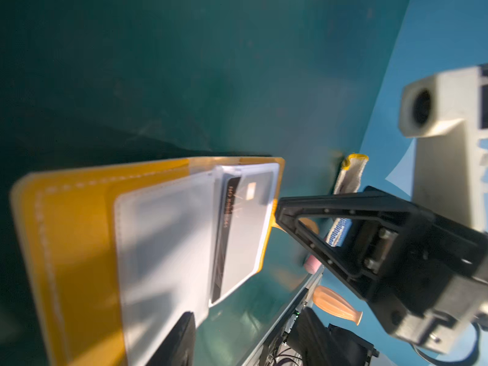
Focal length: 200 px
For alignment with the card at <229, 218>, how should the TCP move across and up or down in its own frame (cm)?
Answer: 0.9 centimeters to the left; 2.2 centimeters up
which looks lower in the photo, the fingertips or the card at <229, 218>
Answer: the fingertips
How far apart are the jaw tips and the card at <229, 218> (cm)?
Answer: 5.5 centimeters
